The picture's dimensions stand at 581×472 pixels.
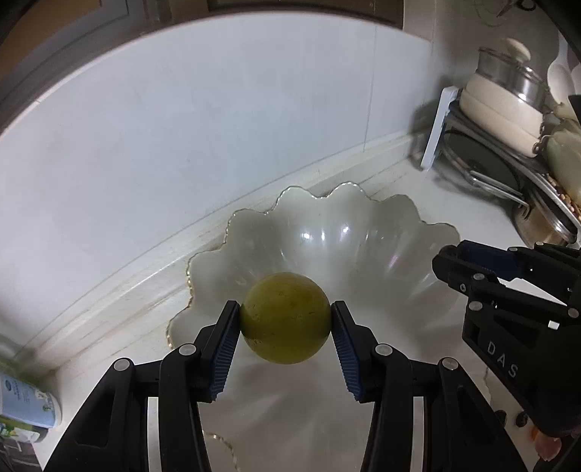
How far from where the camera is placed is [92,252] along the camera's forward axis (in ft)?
0.52

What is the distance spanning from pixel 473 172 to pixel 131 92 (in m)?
0.42

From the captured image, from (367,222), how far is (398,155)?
0.730 ft

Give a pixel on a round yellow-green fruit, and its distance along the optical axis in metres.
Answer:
(286,318), 0.090 metres

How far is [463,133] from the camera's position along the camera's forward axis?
1.234 feet

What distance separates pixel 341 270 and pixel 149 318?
8.96 inches

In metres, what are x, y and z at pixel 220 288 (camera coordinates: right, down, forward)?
(-0.062, 0.047, 0.196)

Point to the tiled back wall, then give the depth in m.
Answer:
[212, 122], 0.170 m

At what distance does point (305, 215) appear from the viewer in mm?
240

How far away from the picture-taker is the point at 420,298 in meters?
0.21

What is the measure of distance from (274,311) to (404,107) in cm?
39.5

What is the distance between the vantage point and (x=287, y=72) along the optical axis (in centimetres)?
17.6

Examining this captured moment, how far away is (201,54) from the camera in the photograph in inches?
4.85

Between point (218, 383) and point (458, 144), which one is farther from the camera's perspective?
point (458, 144)

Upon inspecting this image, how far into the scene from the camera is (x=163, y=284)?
22.6 centimetres

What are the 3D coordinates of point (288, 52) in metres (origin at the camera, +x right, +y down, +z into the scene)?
(-0.001, -0.165, 0.161)

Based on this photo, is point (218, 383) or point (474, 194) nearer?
point (218, 383)

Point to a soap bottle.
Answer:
(16, 402)

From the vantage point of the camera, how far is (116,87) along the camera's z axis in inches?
3.93

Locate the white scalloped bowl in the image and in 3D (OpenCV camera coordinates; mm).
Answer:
(412, 232), at (130, -5, 223)

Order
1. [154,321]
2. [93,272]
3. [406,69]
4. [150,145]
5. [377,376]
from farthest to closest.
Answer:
1. [406,69]
2. [154,321]
3. [93,272]
4. [150,145]
5. [377,376]
